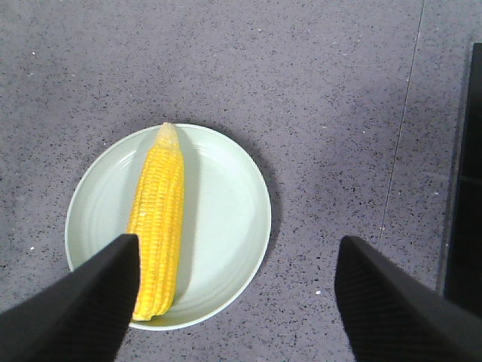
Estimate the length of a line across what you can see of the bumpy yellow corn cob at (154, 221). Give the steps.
Real span ≈ 17.8 cm
Endpoints: (148, 319), (161, 126)
Span in the image = √((161 - 148)² + (319 - 126)²) = 193 px
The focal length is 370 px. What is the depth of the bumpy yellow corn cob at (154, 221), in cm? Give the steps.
Distance = focal length · real span / span in the image = 370 · 17.8 / 193 = 34.1 cm
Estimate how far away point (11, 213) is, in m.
0.399
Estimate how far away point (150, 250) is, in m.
0.316
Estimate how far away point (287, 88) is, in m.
0.423
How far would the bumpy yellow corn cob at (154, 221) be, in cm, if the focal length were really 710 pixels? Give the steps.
Distance = focal length · real span / span in the image = 710 · 17.8 / 193 = 65.5 cm
